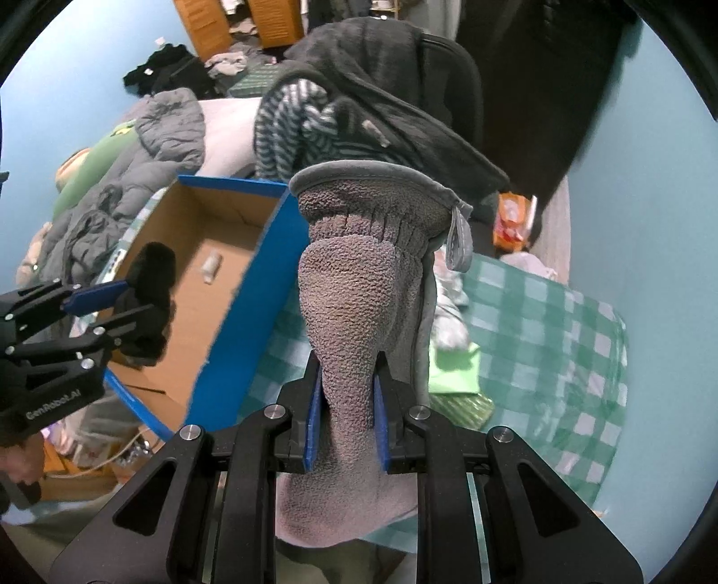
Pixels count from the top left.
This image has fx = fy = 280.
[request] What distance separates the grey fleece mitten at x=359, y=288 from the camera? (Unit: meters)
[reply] 0.098 m
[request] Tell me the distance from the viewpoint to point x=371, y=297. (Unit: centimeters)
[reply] 9.8 cm
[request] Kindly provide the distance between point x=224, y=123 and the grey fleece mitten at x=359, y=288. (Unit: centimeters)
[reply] 135.9 cm
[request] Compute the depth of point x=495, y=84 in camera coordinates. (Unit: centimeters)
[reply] 60.0 cm
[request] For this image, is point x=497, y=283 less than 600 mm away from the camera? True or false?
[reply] true
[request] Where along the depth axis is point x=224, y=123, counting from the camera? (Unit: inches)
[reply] 40.9 in
